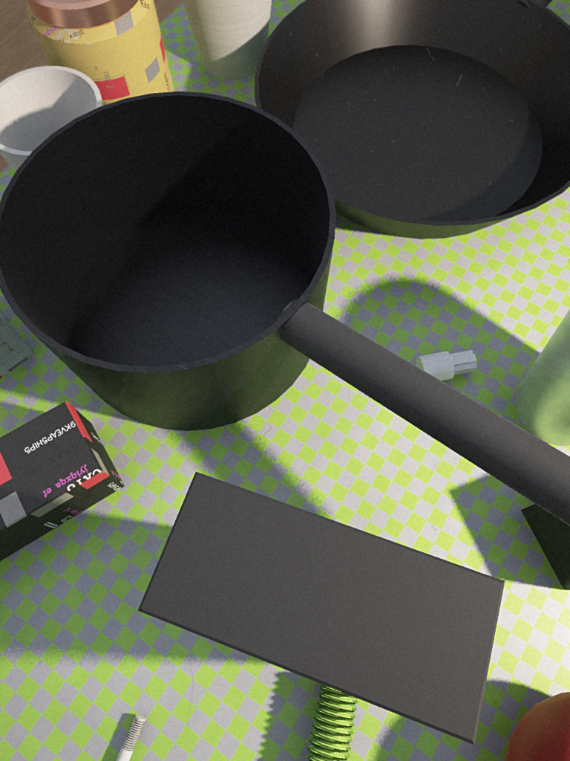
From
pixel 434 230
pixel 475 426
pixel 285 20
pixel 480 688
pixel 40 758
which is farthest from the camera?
pixel 285 20

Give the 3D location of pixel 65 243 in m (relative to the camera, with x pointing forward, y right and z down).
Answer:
(0.334, -0.135, -0.084)

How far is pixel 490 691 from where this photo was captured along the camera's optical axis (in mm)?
274

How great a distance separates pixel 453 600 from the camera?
0.14 metres

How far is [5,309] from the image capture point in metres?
0.36

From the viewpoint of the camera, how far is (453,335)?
349 millimetres

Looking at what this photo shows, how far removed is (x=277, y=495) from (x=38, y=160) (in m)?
0.22

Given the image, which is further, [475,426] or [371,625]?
[475,426]

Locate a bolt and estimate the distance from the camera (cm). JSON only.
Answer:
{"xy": [131, 739], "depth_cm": 26.1}

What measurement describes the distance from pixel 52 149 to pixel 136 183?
64 mm

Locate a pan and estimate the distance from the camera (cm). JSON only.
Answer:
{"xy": [426, 108], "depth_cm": 41.8}

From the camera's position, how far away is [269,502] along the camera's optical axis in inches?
5.77

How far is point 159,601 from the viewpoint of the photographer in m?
0.14

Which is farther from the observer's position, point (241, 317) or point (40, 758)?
point (241, 317)

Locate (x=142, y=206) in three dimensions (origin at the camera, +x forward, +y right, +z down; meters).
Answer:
(0.369, -0.096, -0.117)

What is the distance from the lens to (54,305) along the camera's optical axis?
0.33 m

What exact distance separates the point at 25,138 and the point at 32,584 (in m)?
0.28

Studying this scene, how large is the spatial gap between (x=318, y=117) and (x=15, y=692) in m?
0.42

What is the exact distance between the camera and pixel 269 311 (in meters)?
0.35
